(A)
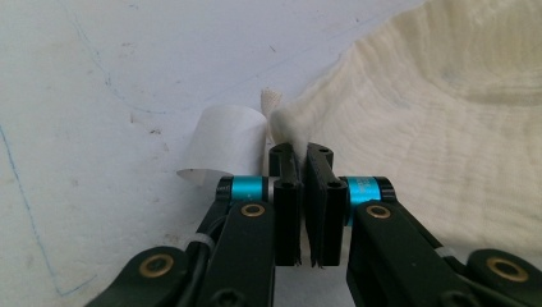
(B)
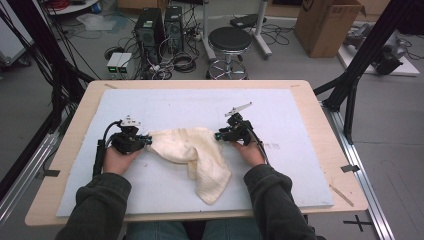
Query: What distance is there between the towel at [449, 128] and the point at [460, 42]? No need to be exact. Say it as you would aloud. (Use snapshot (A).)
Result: Seven centimetres
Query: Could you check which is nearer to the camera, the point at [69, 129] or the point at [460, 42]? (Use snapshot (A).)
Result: The point at [69, 129]
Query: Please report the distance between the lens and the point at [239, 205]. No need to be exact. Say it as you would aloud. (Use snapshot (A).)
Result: Seven centimetres
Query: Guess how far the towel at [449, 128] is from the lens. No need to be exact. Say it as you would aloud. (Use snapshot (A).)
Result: Fourteen centimetres
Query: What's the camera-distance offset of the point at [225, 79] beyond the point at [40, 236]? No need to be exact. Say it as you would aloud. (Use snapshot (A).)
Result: Five centimetres
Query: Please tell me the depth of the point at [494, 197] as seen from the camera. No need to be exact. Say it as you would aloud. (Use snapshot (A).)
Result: Thirteen centimetres
